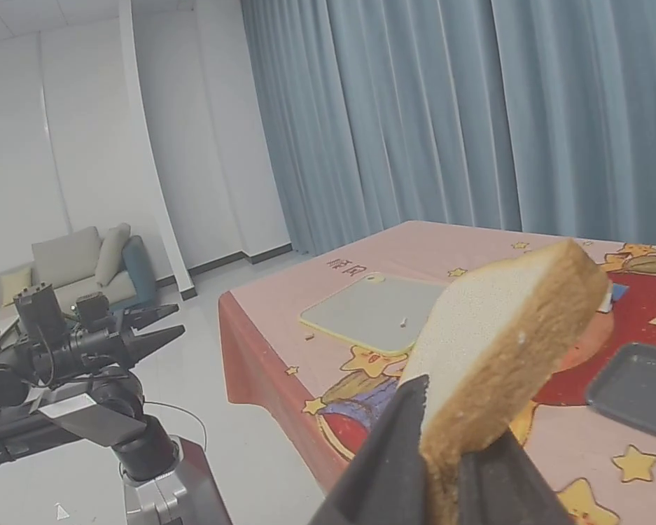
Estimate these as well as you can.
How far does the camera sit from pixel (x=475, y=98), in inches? 47.6 in
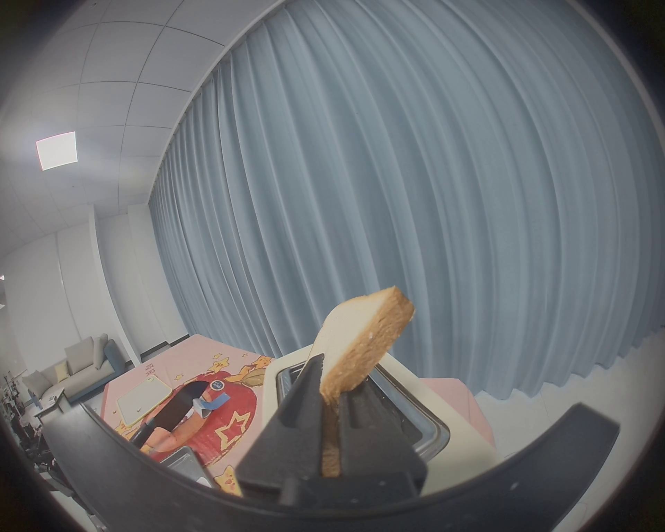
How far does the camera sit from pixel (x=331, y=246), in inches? 31.9 in
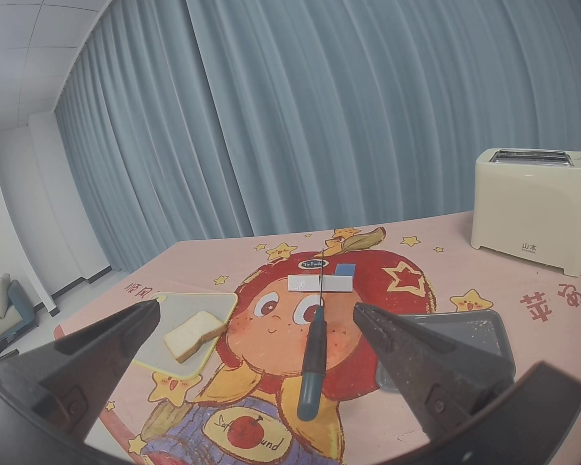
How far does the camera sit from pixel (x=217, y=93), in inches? 35.3 in
